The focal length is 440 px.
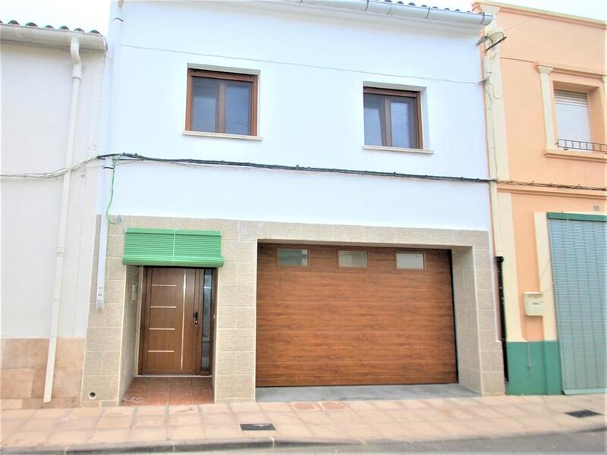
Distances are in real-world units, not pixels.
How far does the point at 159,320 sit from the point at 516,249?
6207 mm

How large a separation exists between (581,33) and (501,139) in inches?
116

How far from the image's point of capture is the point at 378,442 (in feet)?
16.3

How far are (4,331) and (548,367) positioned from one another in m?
8.05

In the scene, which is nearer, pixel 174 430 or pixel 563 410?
pixel 174 430

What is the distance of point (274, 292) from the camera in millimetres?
7098

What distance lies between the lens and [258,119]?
6.89m

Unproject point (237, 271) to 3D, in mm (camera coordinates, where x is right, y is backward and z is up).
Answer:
(-951, -6438, -632)

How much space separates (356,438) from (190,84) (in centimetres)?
551

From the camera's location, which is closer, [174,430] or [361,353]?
[174,430]

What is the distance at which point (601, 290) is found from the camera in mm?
7668

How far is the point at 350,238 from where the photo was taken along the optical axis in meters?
6.91

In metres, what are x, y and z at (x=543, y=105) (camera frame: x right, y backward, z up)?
(4.28, -7.93, 2.19)

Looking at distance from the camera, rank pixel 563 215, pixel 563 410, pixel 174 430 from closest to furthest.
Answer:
1. pixel 174 430
2. pixel 563 410
3. pixel 563 215

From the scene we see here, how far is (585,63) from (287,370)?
7.80m

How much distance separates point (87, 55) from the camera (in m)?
6.46

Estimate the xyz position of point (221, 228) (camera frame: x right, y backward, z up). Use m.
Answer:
(-1.19, -6.46, -0.02)

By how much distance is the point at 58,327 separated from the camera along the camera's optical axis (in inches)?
231

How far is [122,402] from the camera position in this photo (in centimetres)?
600

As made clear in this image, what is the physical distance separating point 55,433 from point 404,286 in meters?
5.37

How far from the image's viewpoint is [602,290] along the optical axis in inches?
302

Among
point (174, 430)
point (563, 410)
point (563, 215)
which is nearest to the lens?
point (174, 430)

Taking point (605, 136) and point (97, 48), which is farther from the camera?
point (605, 136)
